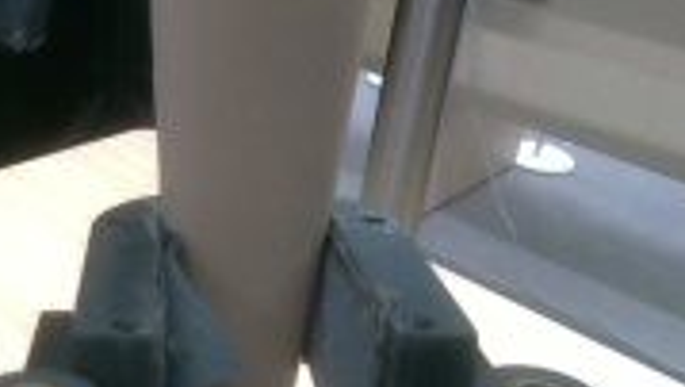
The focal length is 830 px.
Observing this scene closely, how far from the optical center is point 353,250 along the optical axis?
0.289 ft

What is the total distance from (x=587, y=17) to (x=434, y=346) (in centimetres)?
168.6

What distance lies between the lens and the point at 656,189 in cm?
254.6

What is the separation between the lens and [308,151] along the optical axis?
0.08 m

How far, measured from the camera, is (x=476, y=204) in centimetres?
226.6

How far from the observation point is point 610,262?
84.19 inches

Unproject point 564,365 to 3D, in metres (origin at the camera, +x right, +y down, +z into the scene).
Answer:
(0.127, 0.103, 0.531)

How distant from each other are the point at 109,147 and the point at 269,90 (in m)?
0.59

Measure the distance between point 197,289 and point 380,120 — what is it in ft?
0.54

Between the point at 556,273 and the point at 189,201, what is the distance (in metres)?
2.03

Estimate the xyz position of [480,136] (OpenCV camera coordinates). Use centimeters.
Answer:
(32.0, -13.9, 215.3)

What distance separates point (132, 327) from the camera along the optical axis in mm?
69

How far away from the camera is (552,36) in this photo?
1.71 metres

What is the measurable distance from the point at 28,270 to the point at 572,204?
80.10 inches

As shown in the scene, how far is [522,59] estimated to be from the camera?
174.7cm

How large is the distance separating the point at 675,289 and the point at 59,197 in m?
1.81

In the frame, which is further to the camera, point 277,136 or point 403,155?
point 403,155

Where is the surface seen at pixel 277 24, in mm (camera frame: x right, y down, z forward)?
(-6, -14, 72)

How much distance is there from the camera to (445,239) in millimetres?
2080

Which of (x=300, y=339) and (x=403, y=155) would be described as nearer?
(x=300, y=339)
